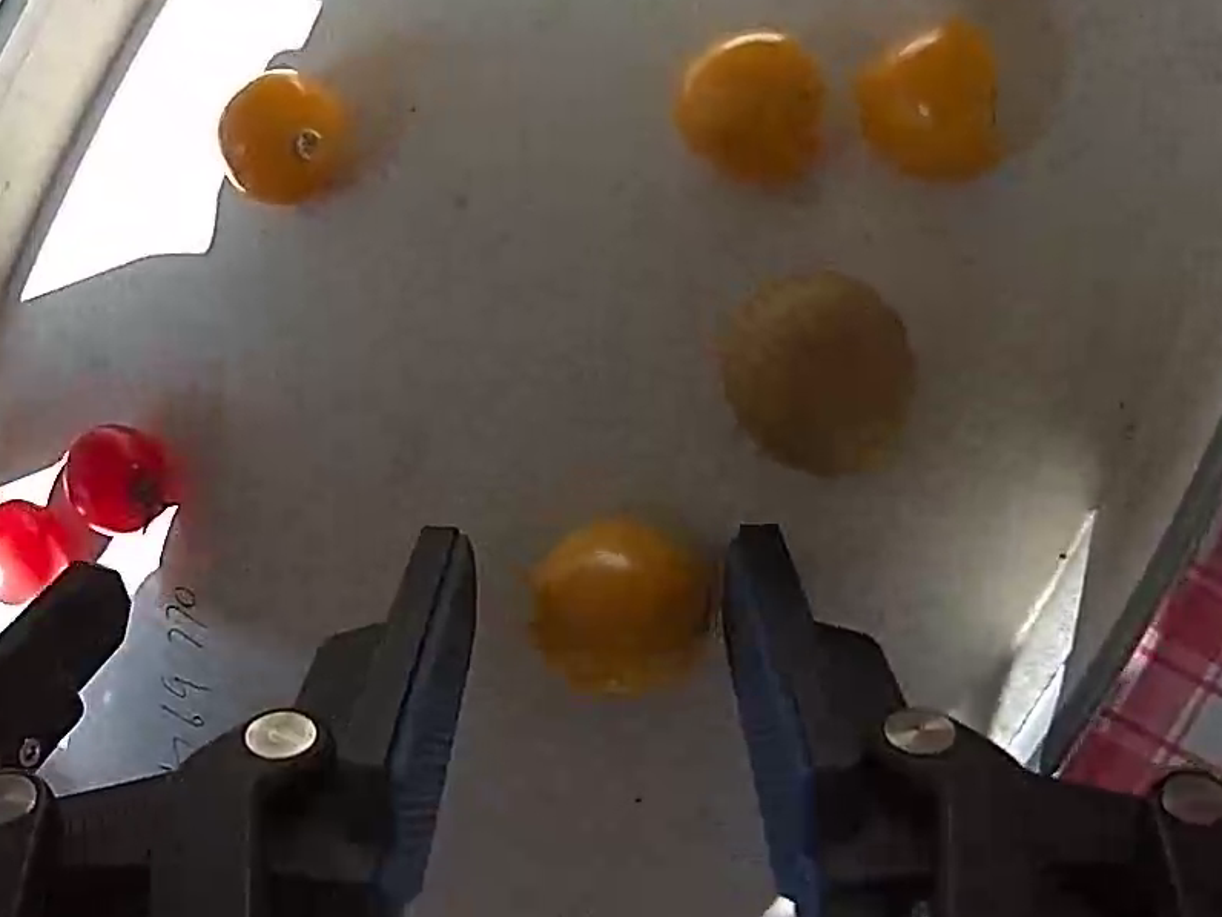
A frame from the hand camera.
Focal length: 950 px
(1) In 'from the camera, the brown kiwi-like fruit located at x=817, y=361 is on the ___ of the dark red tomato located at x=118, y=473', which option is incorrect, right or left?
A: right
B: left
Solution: B
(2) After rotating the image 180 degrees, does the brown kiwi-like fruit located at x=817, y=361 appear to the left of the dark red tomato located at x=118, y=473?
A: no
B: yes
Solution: B
